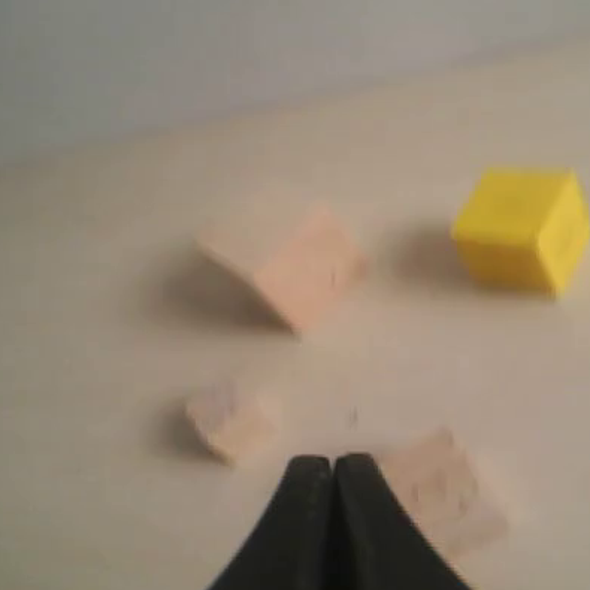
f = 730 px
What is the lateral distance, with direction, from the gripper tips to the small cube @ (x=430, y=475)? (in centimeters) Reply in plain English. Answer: The lateral move that lines the hand up with the small cube @ (x=430, y=475) is 5.7cm to the right.
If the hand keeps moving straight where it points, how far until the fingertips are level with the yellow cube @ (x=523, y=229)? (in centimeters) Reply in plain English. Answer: Depth-wise, along the approach, the yellow cube @ (x=523, y=229) lies in front of the fingers by 34.8cm.
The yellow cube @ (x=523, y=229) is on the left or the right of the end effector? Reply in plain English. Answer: In this image, the yellow cube @ (x=523, y=229) sits on the gripper's right.
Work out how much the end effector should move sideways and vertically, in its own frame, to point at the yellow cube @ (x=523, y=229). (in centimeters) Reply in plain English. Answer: The in-plane displacement from the gripper axis to the yellow cube @ (x=523, y=229) amounts to 12.8cm to the right and 4.3cm down.
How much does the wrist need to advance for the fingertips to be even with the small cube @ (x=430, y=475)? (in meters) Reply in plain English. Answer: The small cube @ (x=430, y=475) lies ahead of the gripper tips, along the gripper axis, by 0.231m.
